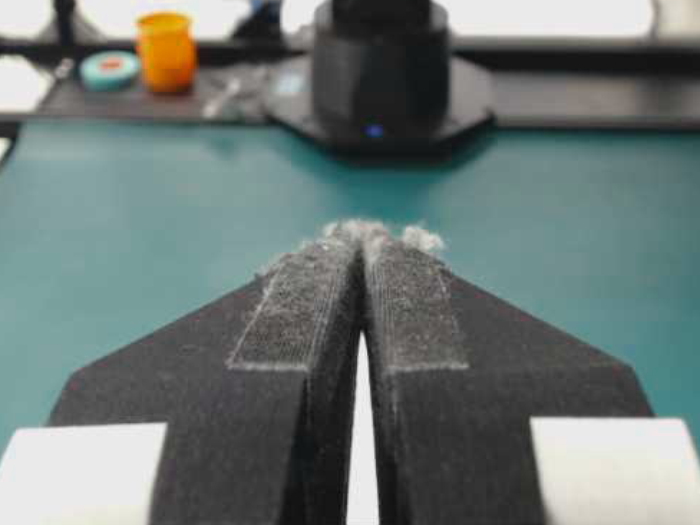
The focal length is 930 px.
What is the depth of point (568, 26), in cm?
108.3
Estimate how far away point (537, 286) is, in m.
0.643
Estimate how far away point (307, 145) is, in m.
0.804
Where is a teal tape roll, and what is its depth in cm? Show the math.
Location: (109, 72)
Edges: (79, 71), (138, 71)
Size in the image = 138 − 79 = 59 px
True size ≈ 5.5 cm
Distance from the camera = focal length × true size ÷ size in the image = 930 × 5.5 ÷ 59 = 86.7 cm
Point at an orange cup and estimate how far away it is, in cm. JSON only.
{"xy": [167, 50], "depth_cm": 86.4}
